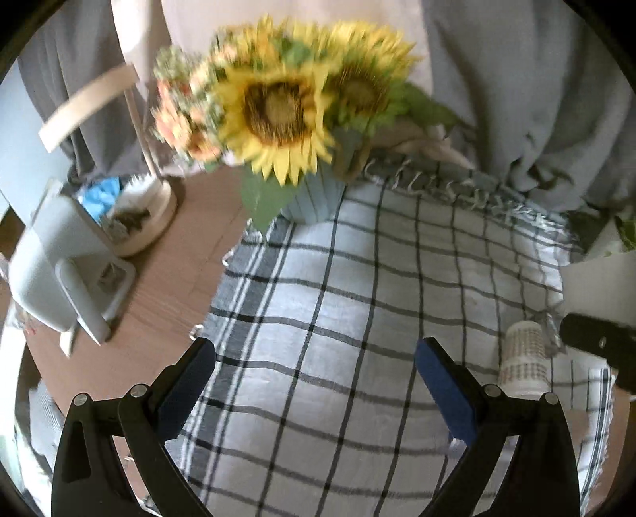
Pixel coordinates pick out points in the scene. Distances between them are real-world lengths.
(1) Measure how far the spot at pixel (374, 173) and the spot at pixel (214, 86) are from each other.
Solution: 12.0 inches
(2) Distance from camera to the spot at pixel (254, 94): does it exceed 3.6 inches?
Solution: Yes
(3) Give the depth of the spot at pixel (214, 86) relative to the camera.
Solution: 4.9 inches
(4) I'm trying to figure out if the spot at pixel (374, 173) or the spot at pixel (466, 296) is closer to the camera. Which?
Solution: The spot at pixel (466, 296)
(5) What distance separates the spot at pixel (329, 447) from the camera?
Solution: 7.7 inches
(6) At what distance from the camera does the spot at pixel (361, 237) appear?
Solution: 12.9 inches
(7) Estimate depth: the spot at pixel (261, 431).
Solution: 8.1 inches
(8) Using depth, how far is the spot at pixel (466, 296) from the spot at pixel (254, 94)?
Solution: 12.4 inches
